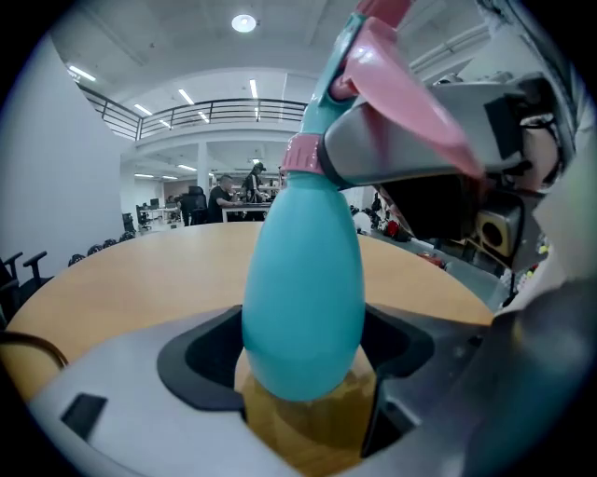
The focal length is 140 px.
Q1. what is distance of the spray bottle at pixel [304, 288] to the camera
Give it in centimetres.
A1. 7 centimetres

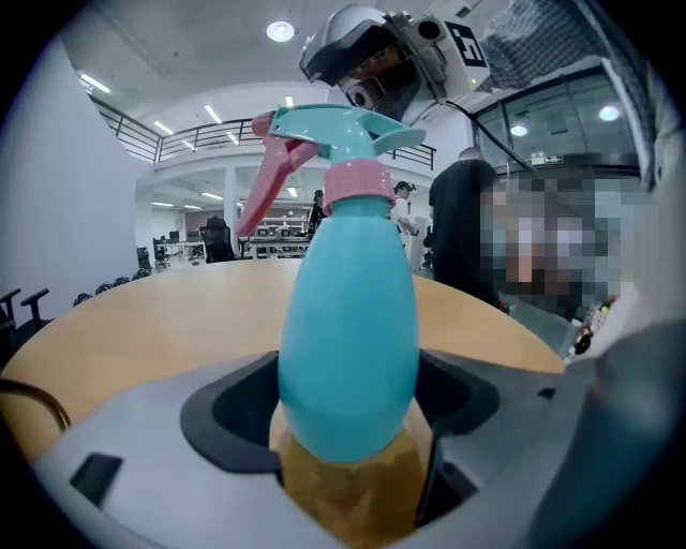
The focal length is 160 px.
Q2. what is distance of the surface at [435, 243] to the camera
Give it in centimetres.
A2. 60 centimetres

